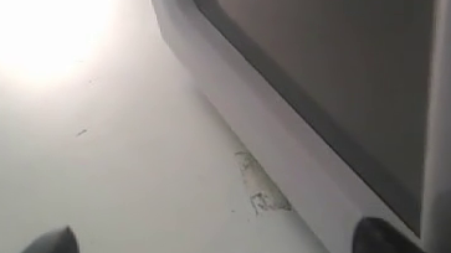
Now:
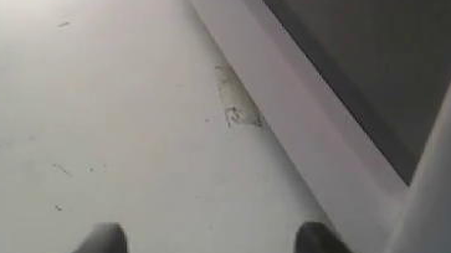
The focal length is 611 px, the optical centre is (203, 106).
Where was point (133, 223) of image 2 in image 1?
out of view
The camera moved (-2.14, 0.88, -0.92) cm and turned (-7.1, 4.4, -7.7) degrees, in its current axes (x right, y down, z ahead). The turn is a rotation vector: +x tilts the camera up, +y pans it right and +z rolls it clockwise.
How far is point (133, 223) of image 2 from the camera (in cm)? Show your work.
Match in image 1: out of view, so can't triangulate
Depth by eye: about 29.0 cm
